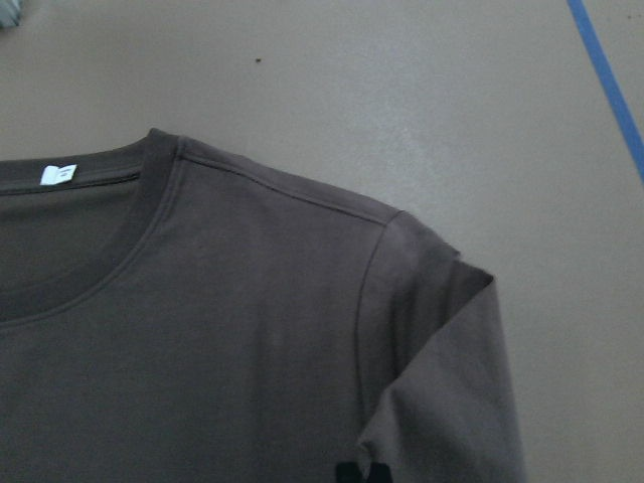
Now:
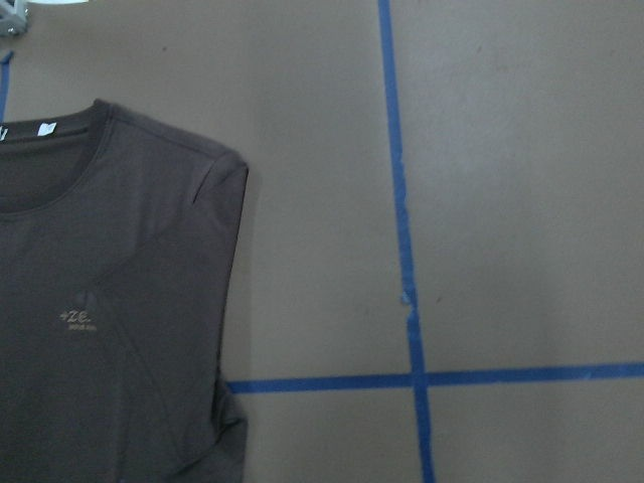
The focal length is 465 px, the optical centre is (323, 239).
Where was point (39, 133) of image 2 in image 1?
[44, 181]
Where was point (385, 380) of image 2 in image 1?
out of view
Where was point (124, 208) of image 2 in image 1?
[219, 313]
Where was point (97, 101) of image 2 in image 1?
[153, 131]
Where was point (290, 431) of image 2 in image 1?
out of view
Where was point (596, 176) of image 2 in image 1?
out of view
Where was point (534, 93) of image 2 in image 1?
out of view
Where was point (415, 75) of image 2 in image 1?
out of view
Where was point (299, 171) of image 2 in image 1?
[528, 247]
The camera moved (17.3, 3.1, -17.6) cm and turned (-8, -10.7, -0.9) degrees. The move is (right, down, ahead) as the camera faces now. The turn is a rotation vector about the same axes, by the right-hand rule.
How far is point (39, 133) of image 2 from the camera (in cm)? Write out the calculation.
Same point in image 1: (44, 181)
Lens distortion: small
Corrected for the turn = (44, 181) rotated by (8, 10.7, 0.9) degrees = (147, 118)
Disparity in x = 147 - 39 = 108 px
Pixels from centre = 147 - 323 = -176 px
Depth = (focal length · move right - pixels from centre · move ahead) / disparity = (465 · 17.3 - (-176) · (-17.6)) / 108 = (8044.5 - 3097.6) / 108 = 4946.9 / 108 = 45.8 cm
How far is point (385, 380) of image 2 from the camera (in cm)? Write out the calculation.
Same point in image 1: out of view, so can't triangulate
Estimated depth ≈ 34.1 cm
